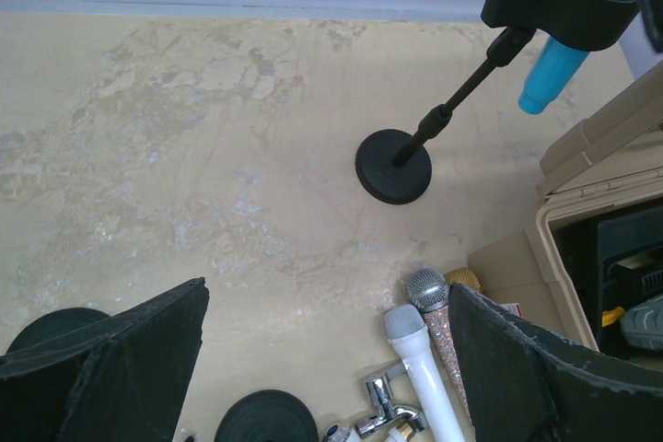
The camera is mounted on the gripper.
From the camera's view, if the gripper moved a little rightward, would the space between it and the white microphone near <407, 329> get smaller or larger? smaller
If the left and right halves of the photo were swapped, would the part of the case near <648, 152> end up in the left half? yes
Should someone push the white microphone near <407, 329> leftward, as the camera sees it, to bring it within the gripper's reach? yes
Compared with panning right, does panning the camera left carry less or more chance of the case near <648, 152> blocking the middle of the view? less
